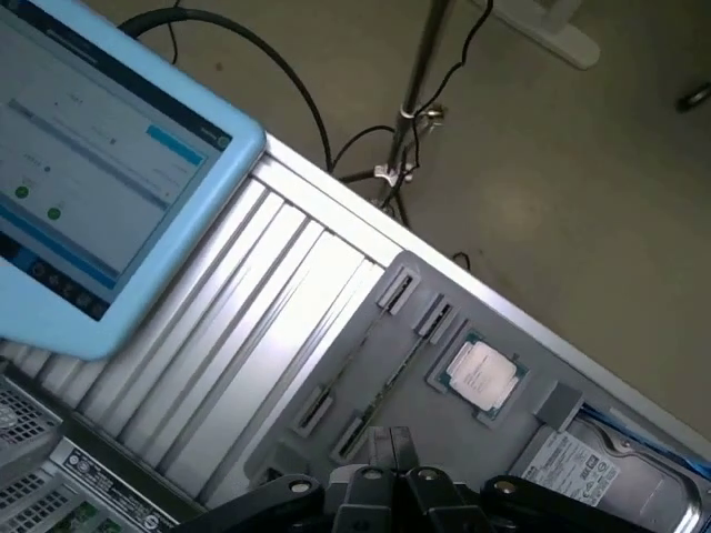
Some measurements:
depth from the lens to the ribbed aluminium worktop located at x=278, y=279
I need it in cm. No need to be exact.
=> approx. 35 centimeters
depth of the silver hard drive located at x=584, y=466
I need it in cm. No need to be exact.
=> approx. 27 centimeters
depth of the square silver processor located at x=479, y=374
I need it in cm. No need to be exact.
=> approx. 33 centimeters
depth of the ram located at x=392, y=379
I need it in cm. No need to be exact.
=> approx. 33 centimeters
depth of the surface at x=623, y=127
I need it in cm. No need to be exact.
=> approx. 125 centimeters
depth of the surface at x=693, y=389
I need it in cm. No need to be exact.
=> approx. 120 centimeters
